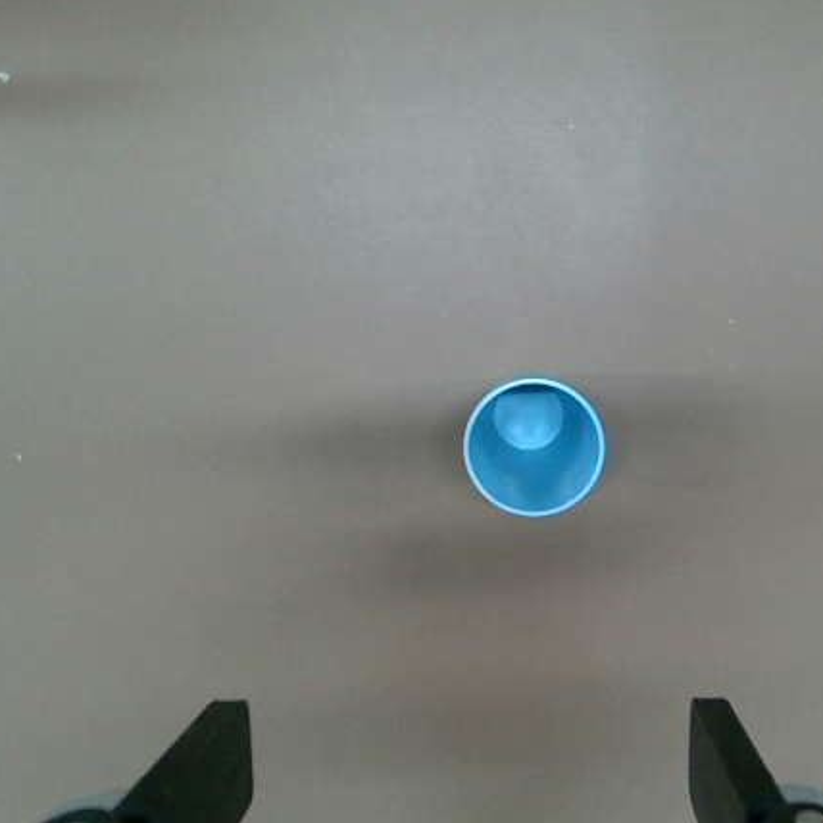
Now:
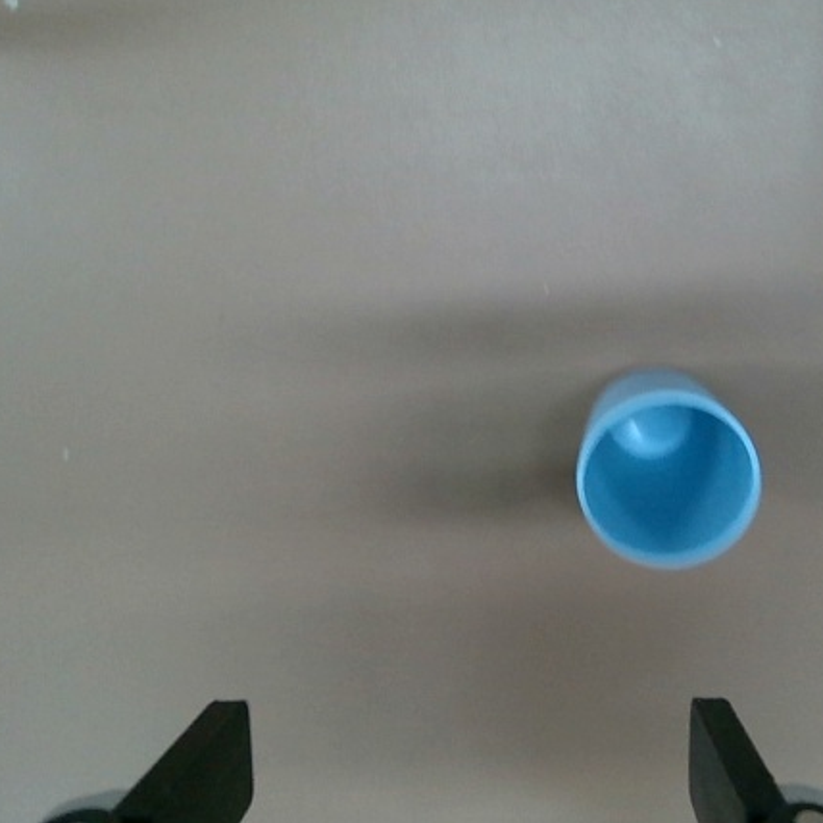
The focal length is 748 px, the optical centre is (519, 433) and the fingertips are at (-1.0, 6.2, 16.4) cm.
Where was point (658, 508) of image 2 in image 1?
[535, 479]
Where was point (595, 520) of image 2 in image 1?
[479, 483]
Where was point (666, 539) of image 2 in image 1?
[539, 499]
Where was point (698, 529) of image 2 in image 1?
[564, 489]
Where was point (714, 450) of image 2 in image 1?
[578, 435]
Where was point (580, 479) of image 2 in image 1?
[467, 446]
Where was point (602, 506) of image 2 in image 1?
[488, 477]
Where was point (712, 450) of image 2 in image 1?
[577, 435]
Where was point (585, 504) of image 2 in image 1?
[471, 467]
